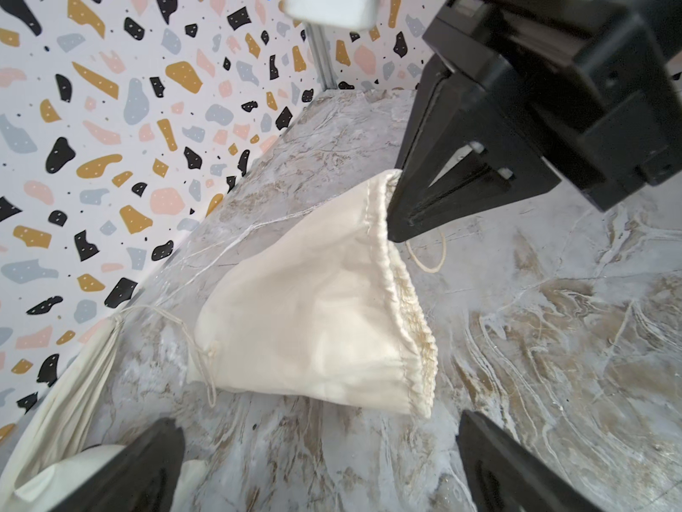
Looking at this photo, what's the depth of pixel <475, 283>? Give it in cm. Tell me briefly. 34 centimeters from the camera.
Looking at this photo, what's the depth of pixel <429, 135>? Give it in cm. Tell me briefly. 12 centimeters from the camera.
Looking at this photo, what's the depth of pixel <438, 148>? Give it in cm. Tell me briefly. 12 centimeters from the camera.
